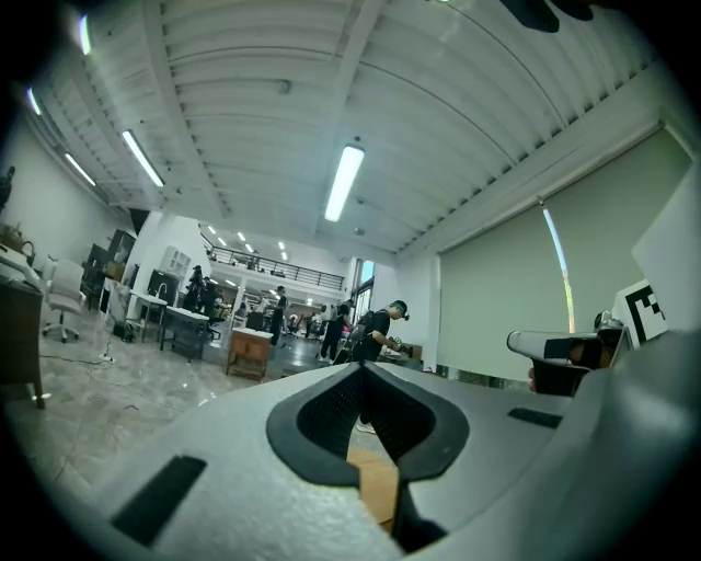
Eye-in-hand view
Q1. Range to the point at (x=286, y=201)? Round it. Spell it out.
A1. two hundred thirty-eight centimetres

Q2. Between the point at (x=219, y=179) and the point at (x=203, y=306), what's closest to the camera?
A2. the point at (x=219, y=179)

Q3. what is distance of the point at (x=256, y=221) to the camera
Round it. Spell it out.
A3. two hundred ninety-three centimetres

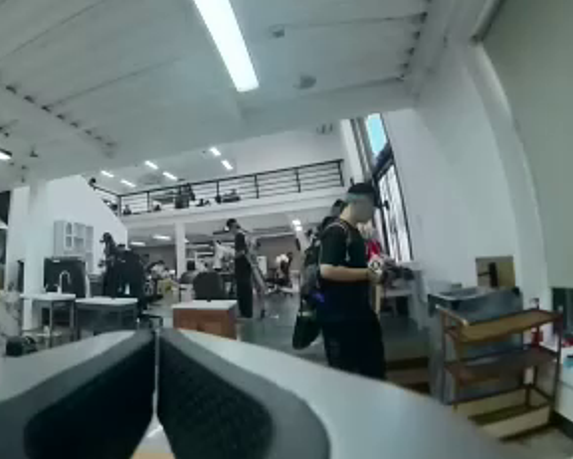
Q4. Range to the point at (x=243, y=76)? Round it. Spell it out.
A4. two hundred nine centimetres

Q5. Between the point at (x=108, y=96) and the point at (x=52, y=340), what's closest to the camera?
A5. the point at (x=108, y=96)

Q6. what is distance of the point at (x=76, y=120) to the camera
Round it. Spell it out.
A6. two hundred fifty-eight centimetres

